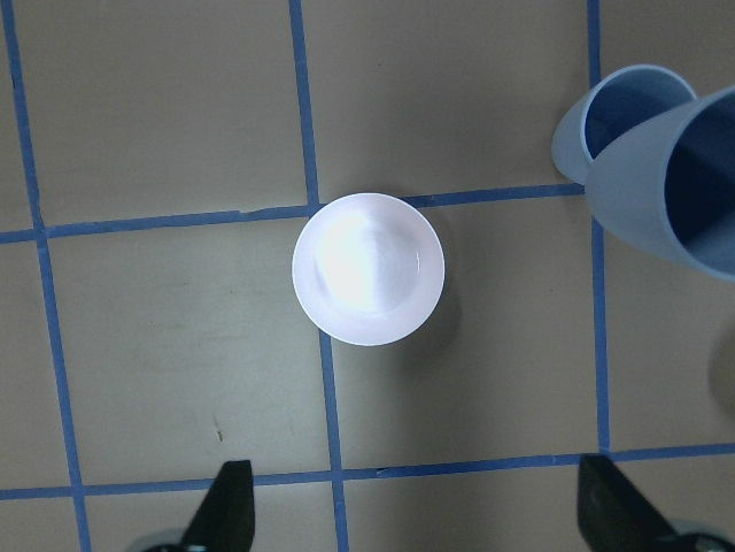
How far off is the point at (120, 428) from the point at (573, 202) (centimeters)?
~44.6 centimeters
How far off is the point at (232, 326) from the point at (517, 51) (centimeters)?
~33.3 centimeters
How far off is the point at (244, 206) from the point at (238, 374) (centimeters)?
~14.8 centimeters
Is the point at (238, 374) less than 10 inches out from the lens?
No
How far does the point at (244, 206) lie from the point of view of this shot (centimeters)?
~45.4 centimeters
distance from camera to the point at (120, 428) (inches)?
~19.0 inches
